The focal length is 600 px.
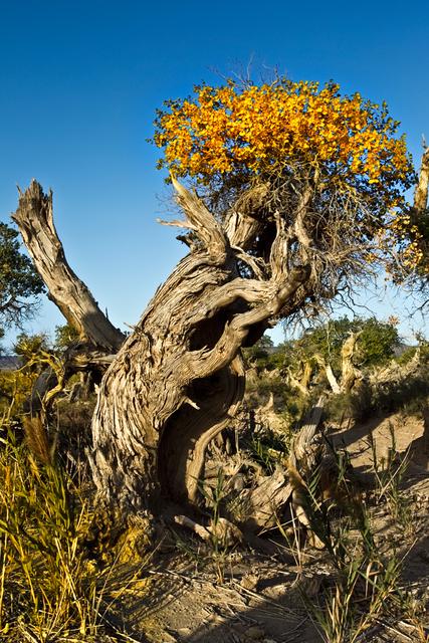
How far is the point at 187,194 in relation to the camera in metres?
5.73

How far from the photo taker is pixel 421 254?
336 inches

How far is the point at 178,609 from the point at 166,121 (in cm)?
655

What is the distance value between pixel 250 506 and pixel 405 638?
3.06 m

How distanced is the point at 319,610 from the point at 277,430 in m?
8.19

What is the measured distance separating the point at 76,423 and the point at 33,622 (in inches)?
256

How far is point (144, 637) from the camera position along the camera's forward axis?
3178mm

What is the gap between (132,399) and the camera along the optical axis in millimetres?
5801

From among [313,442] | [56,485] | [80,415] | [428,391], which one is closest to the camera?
[56,485]

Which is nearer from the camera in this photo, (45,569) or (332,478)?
(45,569)

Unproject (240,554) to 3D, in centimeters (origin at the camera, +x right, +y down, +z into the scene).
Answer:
(20, 179, 459)

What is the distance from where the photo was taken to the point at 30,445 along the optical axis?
256 cm

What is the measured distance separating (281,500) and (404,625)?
9.45 feet

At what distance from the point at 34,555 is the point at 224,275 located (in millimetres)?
3511

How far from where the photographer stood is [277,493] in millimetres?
6055

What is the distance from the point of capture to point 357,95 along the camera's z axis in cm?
778

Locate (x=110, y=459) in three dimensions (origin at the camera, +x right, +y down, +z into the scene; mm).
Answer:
(-936, 1238, 5340)

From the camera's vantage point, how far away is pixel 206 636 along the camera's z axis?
129 inches

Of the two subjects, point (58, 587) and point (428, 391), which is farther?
point (428, 391)

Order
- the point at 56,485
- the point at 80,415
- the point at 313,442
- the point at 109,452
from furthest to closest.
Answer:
the point at 80,415
the point at 313,442
the point at 109,452
the point at 56,485

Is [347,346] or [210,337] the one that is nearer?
[210,337]

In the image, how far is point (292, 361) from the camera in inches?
914

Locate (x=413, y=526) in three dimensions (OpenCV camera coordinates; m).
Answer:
(1.79, 1.85, 5.36)
